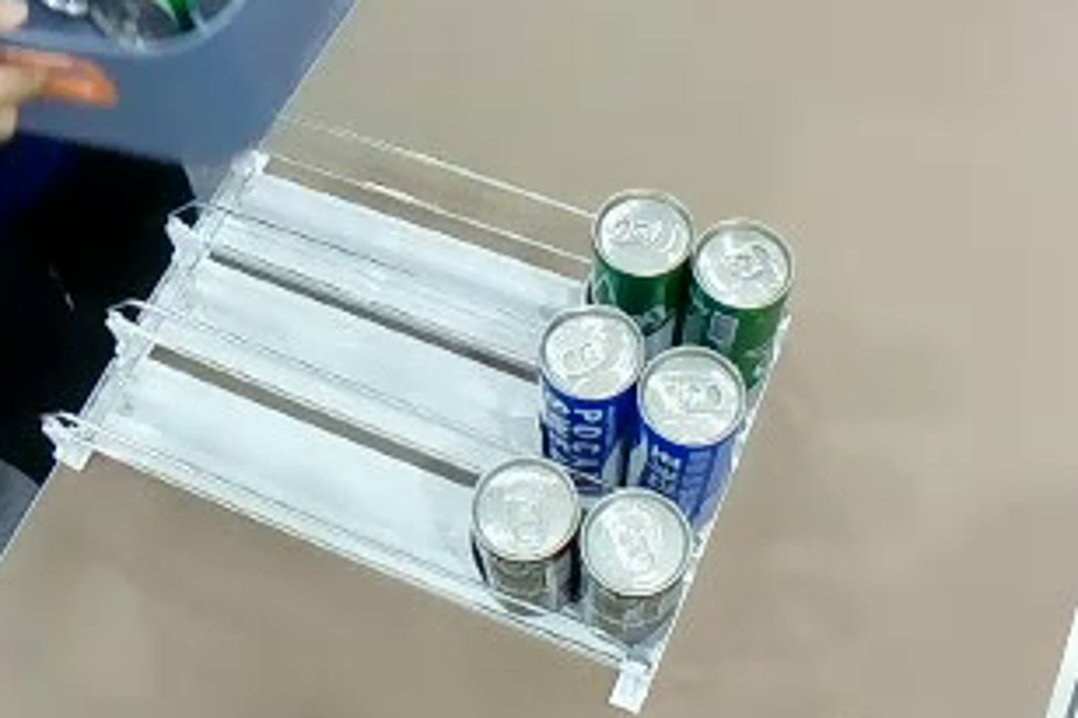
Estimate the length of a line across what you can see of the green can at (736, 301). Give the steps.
Actual span ≈ 4.8 cm
Endpoints: (691, 295), (785, 309)
Apparent span = √((785 - 691)² + (309 - 295)²) = 95 px
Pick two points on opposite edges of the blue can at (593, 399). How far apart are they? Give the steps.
Actual span ≈ 4.3 cm
Endpoints: (544, 399), (635, 399)
Apparent span = 635 - 544 = 91 px
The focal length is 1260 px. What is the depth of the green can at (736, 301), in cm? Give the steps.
Depth = focal length × actual span / apparent span = 1260 × 4.8 / 95 = 63.7 cm
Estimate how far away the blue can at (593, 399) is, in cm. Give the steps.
Depth = focal length × actual span / apparent span = 1260 × 4.3 / 91 = 59.5 cm
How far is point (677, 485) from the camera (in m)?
0.618
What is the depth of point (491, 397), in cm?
74.4
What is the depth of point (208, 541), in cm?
72.1
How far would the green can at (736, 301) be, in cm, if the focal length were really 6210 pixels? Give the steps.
Depth = focal length × actual span / apparent span = 6210 × 4.8 / 95 = 313.8 cm
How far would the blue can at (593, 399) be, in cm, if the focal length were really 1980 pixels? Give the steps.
Depth = focal length × actual span / apparent span = 1980 × 4.3 / 91 = 93.6 cm
